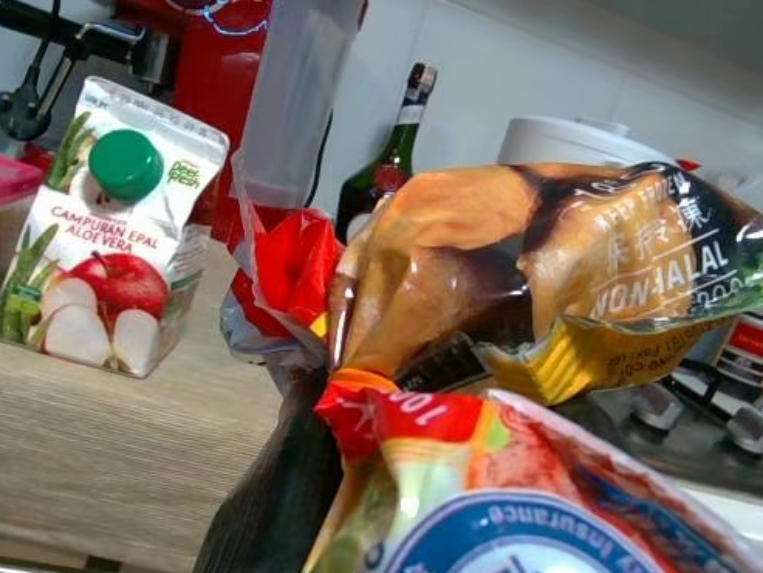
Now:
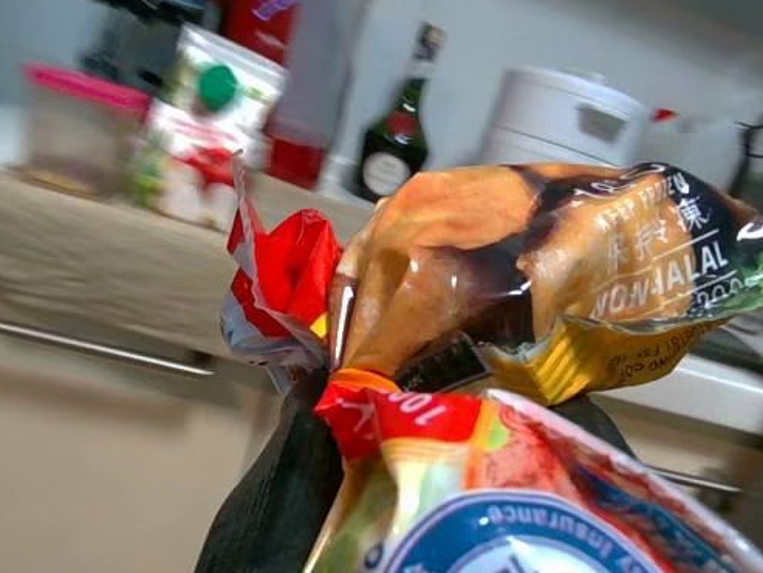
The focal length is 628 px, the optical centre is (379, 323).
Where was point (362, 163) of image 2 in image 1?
[345, 225]
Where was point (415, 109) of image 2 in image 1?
[405, 160]
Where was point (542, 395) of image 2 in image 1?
on the gripper
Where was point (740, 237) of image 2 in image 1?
on the gripper
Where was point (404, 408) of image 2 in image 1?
moved
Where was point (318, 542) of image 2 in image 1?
moved
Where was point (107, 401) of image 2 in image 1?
out of view
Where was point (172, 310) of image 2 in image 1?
[53, 502]
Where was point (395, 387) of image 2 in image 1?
moved
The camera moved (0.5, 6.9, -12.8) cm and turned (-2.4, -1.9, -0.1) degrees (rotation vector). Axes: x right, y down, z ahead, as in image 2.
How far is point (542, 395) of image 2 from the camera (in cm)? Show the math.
In image 1: it moves with the camera, so can't triangulate
Depth by eye ~ 7.0 cm
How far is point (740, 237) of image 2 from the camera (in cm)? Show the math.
In image 1: it moves with the camera, so can't triangulate
Depth by eye ~ 7.7 cm
